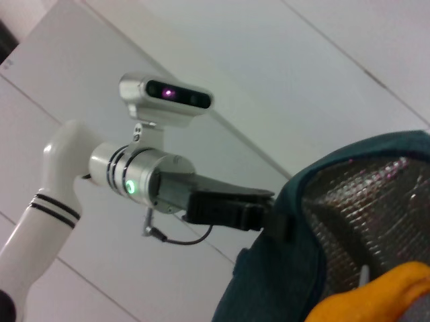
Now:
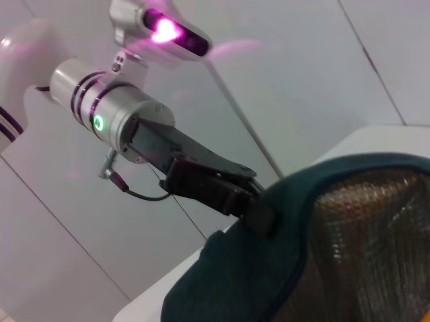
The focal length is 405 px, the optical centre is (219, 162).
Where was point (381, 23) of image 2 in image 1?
[369, 42]
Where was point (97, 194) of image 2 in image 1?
[168, 282]
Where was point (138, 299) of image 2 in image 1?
out of view
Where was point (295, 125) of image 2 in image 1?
hidden
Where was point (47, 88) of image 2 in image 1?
[89, 175]
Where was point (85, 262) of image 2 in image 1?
out of view
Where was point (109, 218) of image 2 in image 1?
[184, 303]
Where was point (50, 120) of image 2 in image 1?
[111, 223]
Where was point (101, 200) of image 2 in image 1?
[173, 287]
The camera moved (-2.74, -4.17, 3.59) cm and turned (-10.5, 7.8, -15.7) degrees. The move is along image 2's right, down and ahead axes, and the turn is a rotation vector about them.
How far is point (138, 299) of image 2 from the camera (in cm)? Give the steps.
Match in image 1: out of view, so can't triangulate
Depth by eye ~ 71.8 cm
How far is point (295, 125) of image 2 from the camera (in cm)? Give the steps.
Match in image 1: hidden, so can't triangulate
Depth by eye ~ 107.9 cm
